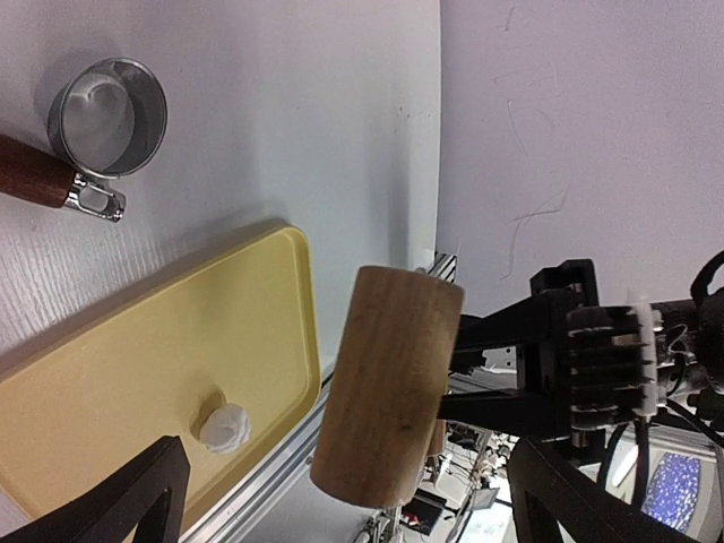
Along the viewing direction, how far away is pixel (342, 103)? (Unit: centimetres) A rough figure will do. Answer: The camera is 37 cm from pixel (342, 103).
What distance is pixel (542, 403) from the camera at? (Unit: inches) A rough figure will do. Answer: 6 in.
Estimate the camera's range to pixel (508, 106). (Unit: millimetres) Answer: Its depth is about 570 mm.
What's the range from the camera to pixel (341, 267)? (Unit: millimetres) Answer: Roughly 431 mm from the viewpoint.
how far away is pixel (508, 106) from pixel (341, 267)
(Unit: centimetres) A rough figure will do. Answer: They're about 40 cm apart.
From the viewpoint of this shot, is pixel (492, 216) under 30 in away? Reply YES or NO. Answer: YES
